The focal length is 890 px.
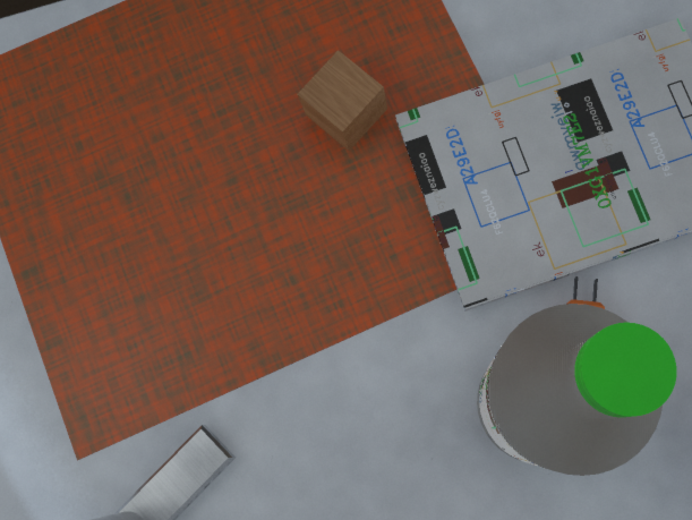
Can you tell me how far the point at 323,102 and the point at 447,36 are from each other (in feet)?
0.37

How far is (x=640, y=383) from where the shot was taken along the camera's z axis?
11.10 inches

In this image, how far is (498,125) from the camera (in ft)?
1.98

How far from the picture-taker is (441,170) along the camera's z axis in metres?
0.60

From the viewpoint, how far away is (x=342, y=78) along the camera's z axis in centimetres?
59.0

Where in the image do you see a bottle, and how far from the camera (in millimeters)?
(575, 389), 308 millimeters

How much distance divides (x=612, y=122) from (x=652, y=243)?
0.284 ft

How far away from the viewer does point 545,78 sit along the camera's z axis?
23.89 inches

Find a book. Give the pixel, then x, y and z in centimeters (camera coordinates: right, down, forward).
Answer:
(577, 163), at (15.6, -6.5, 59.3)

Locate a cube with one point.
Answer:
(343, 100)

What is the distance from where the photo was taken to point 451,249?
1.938ft

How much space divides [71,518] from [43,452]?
4.8 cm

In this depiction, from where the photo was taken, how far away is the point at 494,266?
0.58 m

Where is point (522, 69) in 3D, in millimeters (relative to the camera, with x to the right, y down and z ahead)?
(125, -135, 622)

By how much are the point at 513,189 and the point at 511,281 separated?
6.3 cm

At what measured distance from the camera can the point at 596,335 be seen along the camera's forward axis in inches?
11.27

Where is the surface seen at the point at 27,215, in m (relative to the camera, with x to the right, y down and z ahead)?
(-0.225, -0.031, 0.639)

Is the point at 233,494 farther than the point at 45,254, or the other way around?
the point at 45,254
